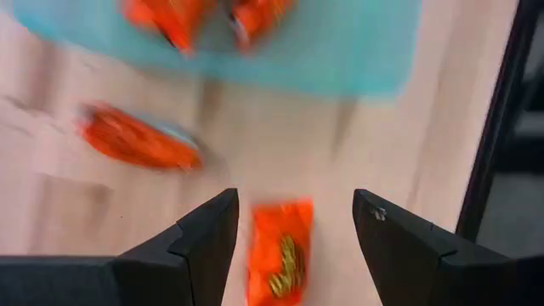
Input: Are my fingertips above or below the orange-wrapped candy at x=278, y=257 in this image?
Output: Above
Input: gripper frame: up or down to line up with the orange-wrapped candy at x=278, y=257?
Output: Down
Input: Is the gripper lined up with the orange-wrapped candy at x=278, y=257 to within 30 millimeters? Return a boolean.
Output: False
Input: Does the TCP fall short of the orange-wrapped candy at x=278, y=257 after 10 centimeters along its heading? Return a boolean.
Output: False
